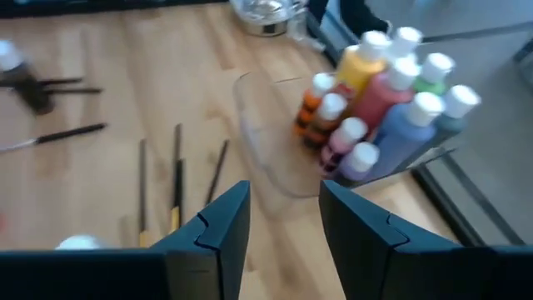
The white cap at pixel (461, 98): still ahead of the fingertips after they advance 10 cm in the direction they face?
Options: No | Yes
Yes

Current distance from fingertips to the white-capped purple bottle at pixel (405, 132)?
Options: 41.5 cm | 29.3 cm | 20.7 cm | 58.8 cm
20.7 cm

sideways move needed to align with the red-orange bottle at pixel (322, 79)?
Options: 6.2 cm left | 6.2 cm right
6.2 cm right

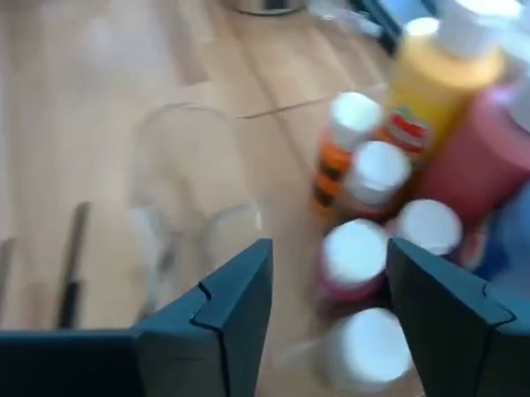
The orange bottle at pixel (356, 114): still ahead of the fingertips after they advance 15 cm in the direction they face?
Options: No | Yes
No

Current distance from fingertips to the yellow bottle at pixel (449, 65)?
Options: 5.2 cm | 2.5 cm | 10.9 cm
10.9 cm

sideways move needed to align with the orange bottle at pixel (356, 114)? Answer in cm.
1.8 cm right

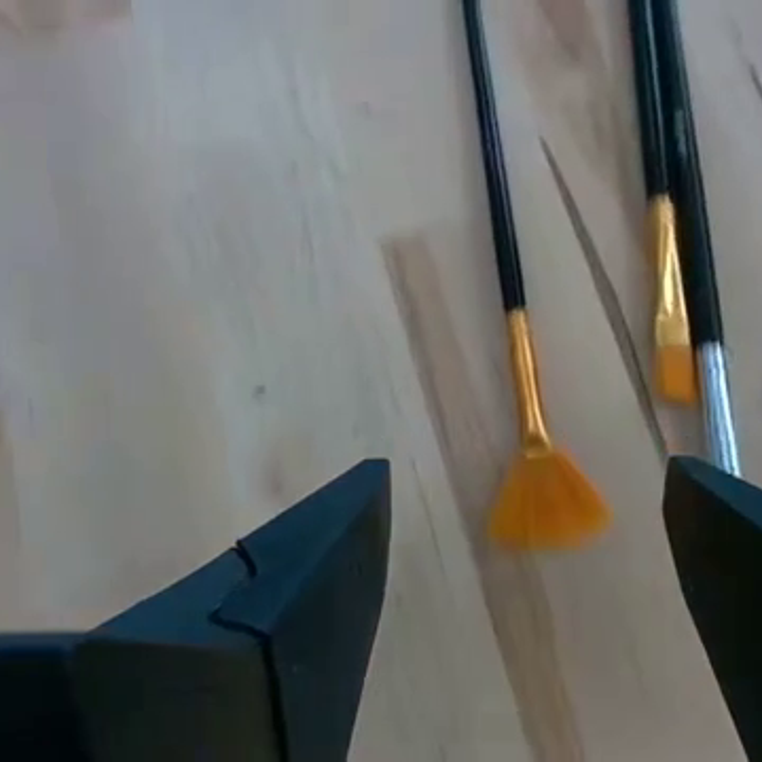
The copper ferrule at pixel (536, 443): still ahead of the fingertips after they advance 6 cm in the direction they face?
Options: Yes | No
No

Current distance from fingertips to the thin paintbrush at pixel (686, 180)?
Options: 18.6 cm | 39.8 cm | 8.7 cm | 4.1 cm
8.7 cm

